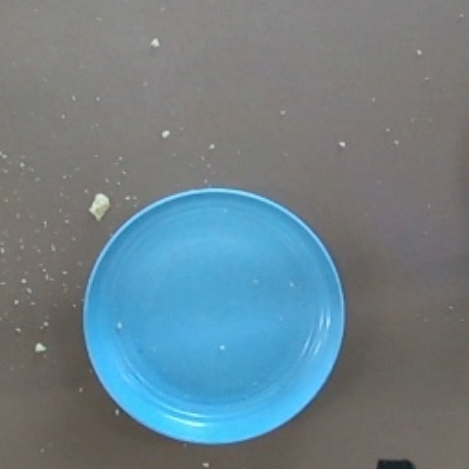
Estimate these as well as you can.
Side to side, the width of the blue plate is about 7.7 in.
